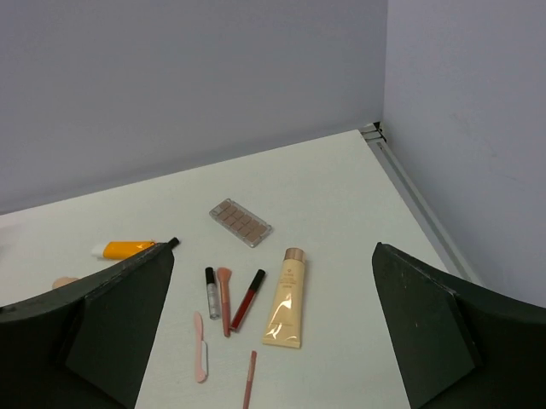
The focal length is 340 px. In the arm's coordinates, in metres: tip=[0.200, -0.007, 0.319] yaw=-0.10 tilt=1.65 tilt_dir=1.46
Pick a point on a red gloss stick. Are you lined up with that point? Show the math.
Red gloss stick: pixel (260, 274)
Spot straight below the gripper: below the picture
Gap right in the picture ≈ -0.080 m
Gap up in the picture ≈ 0.203 m
Picture right, in the arm's axes = (cos(yaw), sin(yaw)) = (cos(-0.10), sin(-0.10)) = (0.995, -0.100)
Picture up, in the arm's axes = (-sin(yaw), cos(yaw)) = (0.100, 0.995)
Move = gap right × picture right + gap up × picture up = -0.080 × (0.995, -0.100) + 0.203 × (0.100, 0.995) = (-0.059, 0.210) m
Target = tip + move = (0.200, -0.007) + (-0.059, 0.210) = (0.141, 0.203) m
Distance to move = √((-0.059)² + 0.210²) = 0.218 m
Lined up (within 0.02 m)? 0.218 ≥ 0.02, so no
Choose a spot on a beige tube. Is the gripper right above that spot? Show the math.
Beige tube: pixel (283, 331)
Spot straight below the gripper: below the picture
Gap right in the picture ≈ -0.045 m
Gap up in the picture ≈ 0.107 m
Picture right, in the arm's axes = (cos(yaw), sin(yaw)) = (cos(-0.10), sin(-0.10)) = (0.995, -0.100)
Picture up, in the arm's axes = (-sin(yaw), cos(yaw)) = (0.100, 0.995)
Move = gap right × picture right + gap up × picture up = -0.045 × (0.995, -0.100) + 0.107 × (0.100, 0.995) = (-0.034, 0.111) m
Target = tip + move = (0.200, -0.007) + (-0.034, 0.111) = (0.166, 0.104) m
Distance to move = √((-0.034)² + 0.111²) = 0.116 m
Lined up (within 0.02 m)? 0.116 ≥ 0.02, so no
